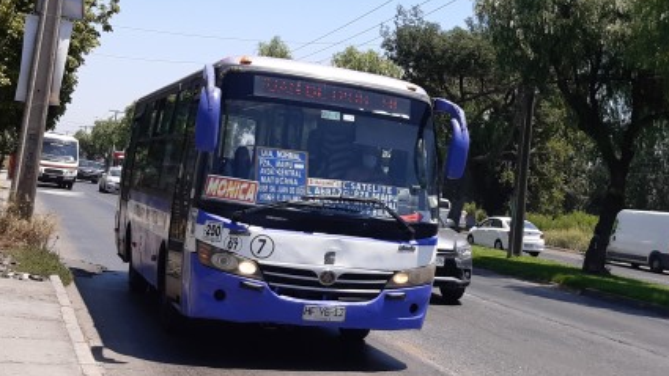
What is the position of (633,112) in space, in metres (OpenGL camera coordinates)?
(8.09, 2.05, -27.91)

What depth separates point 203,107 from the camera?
30.1ft

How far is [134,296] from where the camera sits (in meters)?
14.2

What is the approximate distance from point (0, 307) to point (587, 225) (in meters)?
49.4

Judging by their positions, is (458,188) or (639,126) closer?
(639,126)

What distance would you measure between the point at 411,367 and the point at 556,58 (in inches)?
722

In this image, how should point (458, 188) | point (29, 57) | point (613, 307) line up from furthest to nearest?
point (458, 188) > point (613, 307) > point (29, 57)

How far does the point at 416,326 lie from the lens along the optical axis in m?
10.2

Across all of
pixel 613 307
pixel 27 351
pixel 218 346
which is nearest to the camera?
pixel 27 351

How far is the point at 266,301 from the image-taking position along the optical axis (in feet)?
30.7

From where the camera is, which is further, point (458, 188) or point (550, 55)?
point (458, 188)

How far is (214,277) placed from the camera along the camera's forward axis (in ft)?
30.6

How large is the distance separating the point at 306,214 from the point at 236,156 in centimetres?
88

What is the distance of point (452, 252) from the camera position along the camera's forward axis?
17.0 meters

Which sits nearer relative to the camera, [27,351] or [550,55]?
[27,351]

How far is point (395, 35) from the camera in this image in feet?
162

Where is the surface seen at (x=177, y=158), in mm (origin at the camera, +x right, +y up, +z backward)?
(-1756, 333, -11307)

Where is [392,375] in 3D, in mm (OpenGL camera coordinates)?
(567, -1828, -9983)

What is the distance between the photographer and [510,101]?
1894 inches

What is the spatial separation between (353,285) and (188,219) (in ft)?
5.66

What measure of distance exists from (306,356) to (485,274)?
17.7 meters

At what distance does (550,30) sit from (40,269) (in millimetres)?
16810

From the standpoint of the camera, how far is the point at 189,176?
10.1 m
